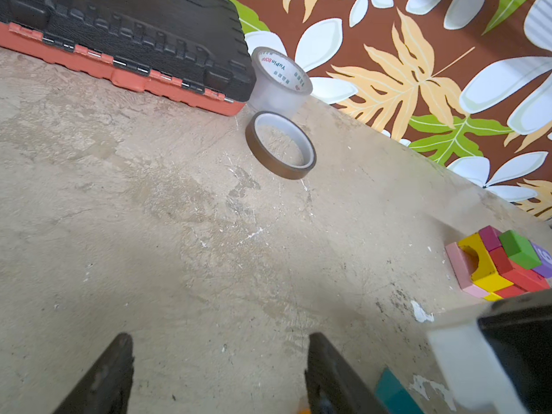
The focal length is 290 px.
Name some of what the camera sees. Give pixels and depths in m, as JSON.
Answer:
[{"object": "teal wedge", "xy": [402, 401], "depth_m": 0.241}, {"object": "tower", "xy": [500, 264], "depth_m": 0.393}, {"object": "black toolbox", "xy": [112, 27], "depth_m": 0.227}]

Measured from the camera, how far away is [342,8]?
45.6 centimetres

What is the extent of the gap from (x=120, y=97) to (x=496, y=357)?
1.018ft

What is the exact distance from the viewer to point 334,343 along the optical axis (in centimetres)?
26.1

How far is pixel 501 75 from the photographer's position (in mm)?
556

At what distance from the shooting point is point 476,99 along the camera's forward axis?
58.7 cm

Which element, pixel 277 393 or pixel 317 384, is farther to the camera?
pixel 277 393

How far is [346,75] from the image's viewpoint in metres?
0.537

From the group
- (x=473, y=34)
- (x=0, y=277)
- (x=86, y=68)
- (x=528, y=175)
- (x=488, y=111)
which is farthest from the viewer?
(x=528, y=175)

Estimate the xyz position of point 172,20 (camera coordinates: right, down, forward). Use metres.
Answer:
(-0.110, -0.184, 0.281)

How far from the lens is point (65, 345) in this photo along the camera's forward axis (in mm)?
149

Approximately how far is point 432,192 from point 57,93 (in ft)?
1.811

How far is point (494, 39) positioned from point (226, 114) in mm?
451

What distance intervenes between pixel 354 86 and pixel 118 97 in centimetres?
42.5

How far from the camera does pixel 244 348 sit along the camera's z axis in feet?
0.697

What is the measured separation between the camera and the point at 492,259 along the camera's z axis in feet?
1.315

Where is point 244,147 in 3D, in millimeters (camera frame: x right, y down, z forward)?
(-38, -65, 333)

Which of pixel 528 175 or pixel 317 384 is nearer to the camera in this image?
pixel 317 384
